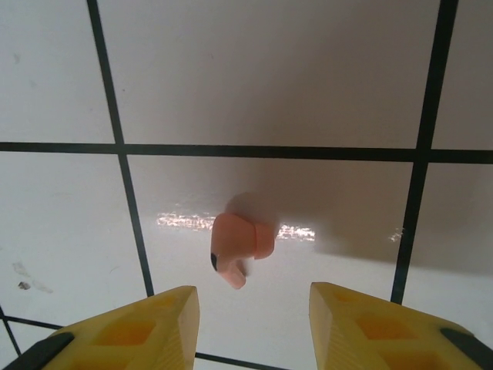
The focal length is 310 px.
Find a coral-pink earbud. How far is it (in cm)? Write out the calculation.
Location: (235, 254)
Endpoints: (211, 244), (263, 258)
Size in pixels = √((263 − 211)² + (258 − 244)²) = 54 px
True size ≈ 1.8 cm
Distance = focal length × true size ÷ size in pixels = 310 × 1.8 ÷ 54 = 10.3 cm
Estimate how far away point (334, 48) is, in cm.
8.3
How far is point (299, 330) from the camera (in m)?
0.124
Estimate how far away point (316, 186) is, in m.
0.099
